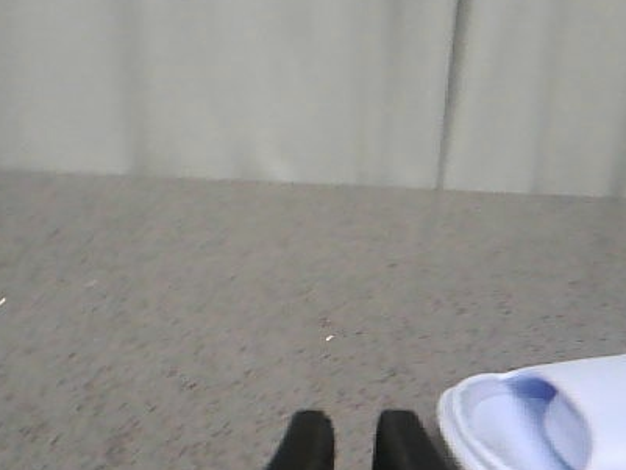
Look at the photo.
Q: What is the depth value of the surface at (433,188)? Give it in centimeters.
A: 66.1
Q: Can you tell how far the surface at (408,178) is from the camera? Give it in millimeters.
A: 655
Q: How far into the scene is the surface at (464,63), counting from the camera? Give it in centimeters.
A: 62.1
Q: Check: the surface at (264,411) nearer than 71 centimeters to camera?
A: yes
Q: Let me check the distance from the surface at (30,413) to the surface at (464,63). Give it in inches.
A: 17.1
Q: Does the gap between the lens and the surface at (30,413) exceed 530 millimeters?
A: no
